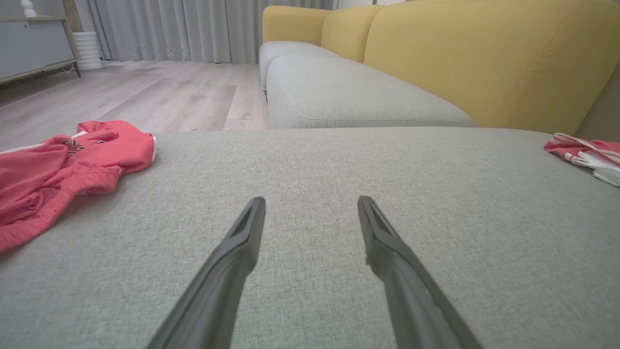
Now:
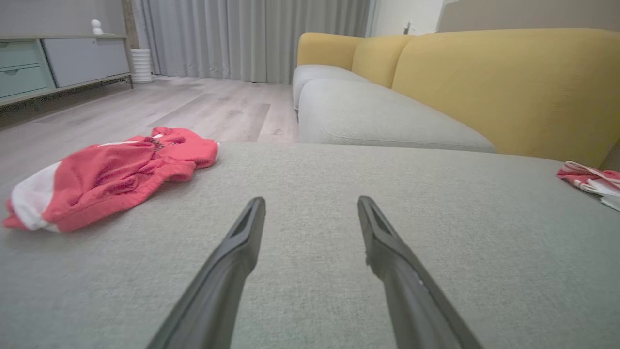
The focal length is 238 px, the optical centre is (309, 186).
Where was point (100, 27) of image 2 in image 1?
[33, 8]
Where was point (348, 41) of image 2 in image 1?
[315, 14]
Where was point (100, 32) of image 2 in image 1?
[34, 14]
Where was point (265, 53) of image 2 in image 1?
[227, 30]
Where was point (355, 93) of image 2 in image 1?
[325, 69]
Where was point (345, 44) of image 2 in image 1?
[311, 17]
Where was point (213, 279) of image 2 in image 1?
on the gripper
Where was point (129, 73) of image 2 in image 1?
[73, 60]
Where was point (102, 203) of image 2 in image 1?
out of view
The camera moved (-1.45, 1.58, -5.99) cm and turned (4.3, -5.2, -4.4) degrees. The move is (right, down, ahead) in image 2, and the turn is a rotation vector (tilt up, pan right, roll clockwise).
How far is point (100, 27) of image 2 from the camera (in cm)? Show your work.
Same point in image 1: (33, 8)
Lens distortion: too large to triangulate
Depth ≈ 225.6 cm
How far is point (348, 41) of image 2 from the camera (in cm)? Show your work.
Same point in image 1: (315, 14)
Lens distortion: small
Corrected for the turn = (315, 14) rotated by (-4.3, 5.2, 4.4) degrees = (348, 40)
Parallax in y = 40 − 41 = -1 px, too small to triangulate
Depth ≈ 248.0 cm
